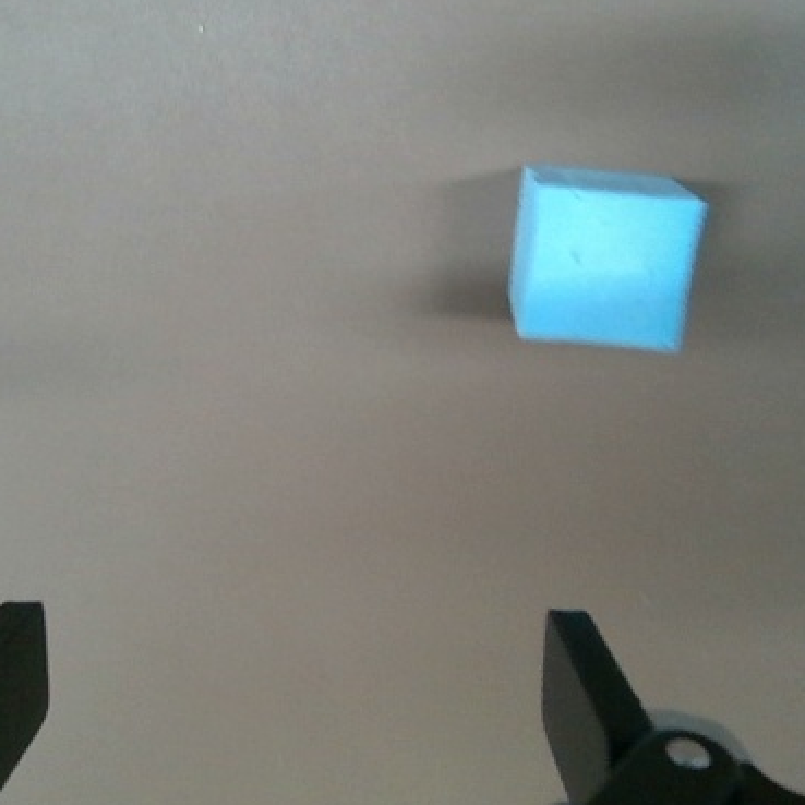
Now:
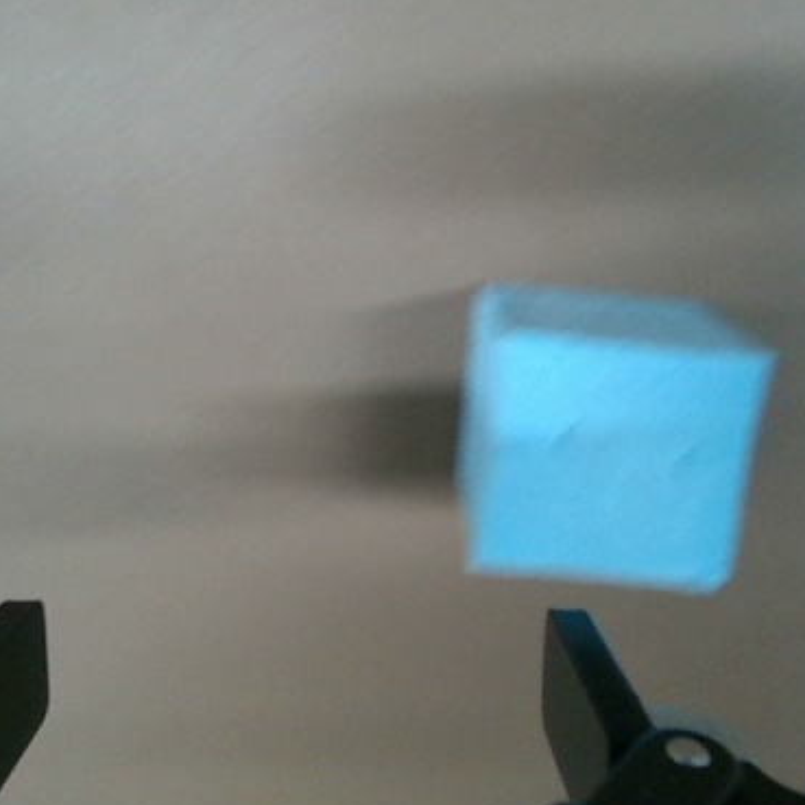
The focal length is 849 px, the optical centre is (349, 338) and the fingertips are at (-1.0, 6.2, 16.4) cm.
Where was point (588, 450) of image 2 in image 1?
[589, 262]
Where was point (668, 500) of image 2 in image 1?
[641, 294]
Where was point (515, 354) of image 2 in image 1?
[543, 203]
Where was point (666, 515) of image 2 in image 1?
[640, 303]
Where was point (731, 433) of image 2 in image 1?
[680, 251]
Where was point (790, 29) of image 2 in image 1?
out of view
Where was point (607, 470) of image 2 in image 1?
[602, 275]
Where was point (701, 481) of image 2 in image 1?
[661, 281]
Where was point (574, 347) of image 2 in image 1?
[580, 197]
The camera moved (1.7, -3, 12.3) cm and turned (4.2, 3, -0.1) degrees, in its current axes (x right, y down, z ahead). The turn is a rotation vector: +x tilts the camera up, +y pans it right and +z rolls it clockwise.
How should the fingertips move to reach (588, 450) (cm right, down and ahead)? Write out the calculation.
Match in image 1: (589, 262)
Lens distortion: small
With the camera's turn undone = (589, 262) rotated by (-4.2, -3, 0.1) degrees = (541, 325)
Parallax in y = 325 − 450 = -125 px
Pixels from centre = 325 − 338 = -13 px
Depth = (focal length × move down − pixels from centre × move ahead) / parallax = (849 × (-3) − (-13) × 12.3) / (-125) = (-2547 − (-159.9)) / (-125) = -2387.1 / (-125) = 19.1 cm
Right of the camera = (x − centre x) × depth / focal length = (588 − 349) × 19.1 / 849 = 5.4 cm
Down from the camera = (y − centre y) × depth / focal length = (450 − 338) × 19.1 / 849 = 2.5 cm
From the fingertips = (right, down, depth) − fingertips = (5.4, 2.5, 19.1) − (-1.0, 6.2, 16.4) = (6.4, -3.7, 2.7) cm
Between the fingers? no
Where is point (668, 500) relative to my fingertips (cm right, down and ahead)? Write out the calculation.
Match in image 1: (641, 294)
Lens distortion: small
With the camera's turn undone = (641, 294) rotated by (-4.2, -3, 0.1) degrees = (592, 357)
Parallax in y = 357 − 500 = -143 px
Pixels from centre = 357 − 338 = 19 px
Depth = (focal length × move down − pixels from centre × move ahead) / parallax = (849 × (-3) − 19 × 12.3) / (-143) = (-2547 − 233.7) / (-143) = -2780.7 / (-143) = 19.4 cm
Right of the camera = (x − centre x) × depth / focal length = (668 − 349) × 19.4 / 849 = 7.3 cm
Down from the camera = (y − centre y) × depth / focal length = (500 − 338) × 19.4 / 849 = 3.7 cm
From the fingertips = (right, down, depth) − fingertips = (7.3, 3.7, 19.4) − (-1.0, 6.2, 16.4) = (8.3, -2.5, 3.0) cm
Between the fingers? no
